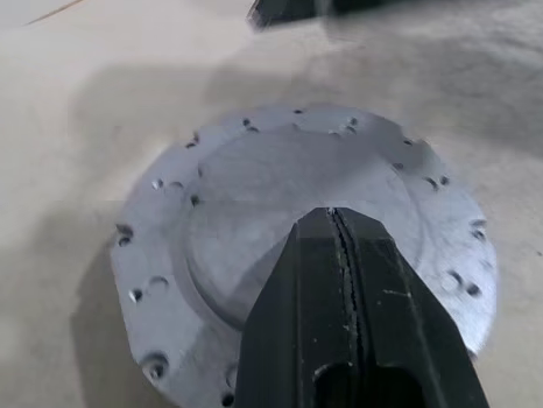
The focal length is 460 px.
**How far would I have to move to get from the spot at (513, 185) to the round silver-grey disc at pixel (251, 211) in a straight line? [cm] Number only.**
9.4

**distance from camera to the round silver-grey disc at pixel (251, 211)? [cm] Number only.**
11.1

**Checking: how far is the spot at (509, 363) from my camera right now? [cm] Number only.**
11.4

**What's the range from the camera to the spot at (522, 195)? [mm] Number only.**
146

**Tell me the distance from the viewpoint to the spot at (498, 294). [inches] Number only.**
4.9

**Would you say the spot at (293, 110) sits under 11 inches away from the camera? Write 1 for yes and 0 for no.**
1

